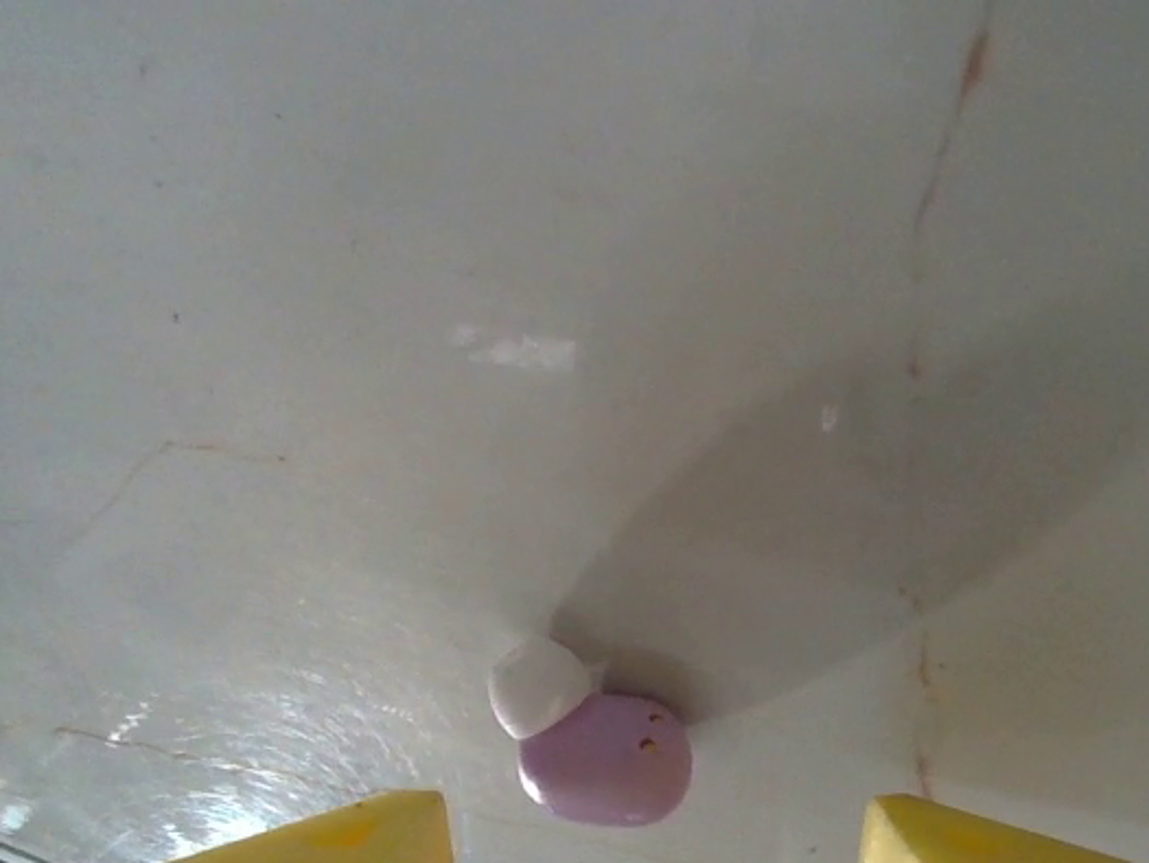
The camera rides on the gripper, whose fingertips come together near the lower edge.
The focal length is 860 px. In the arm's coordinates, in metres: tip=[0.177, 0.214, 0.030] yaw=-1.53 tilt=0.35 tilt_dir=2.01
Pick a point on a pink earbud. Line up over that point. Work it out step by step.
Pink earbud: at (600, 756)
Spot straight below the gripper: (685, 758)
Error right in the picture ≈ -0.009 m
Error up in the picture ≈ 0.000 m
Picture right, in the arm's axes = (cos(yaw), sin(yaw)) = (cos(-1.53), sin(-1.53)) = (0.041, -0.999)
Picture up, in the arm's axes = (-sin(yaw), cos(yaw)) = (0.999, 0.041)
Move = error right × picture right + error up × picture up = -0.009 × (0.041, -0.999) + 0.000 × (0.999, 0.041) = (0.000, 0.009) m
Goal = tip + move = (0.177, 0.214) + (0.000, 0.009) = (0.177, 0.223) m
Length of the move = √(0.000² + 0.009²) = 0.009 m
Lined up already (within 0.02 m)? 0.009 < 0.02, so yes
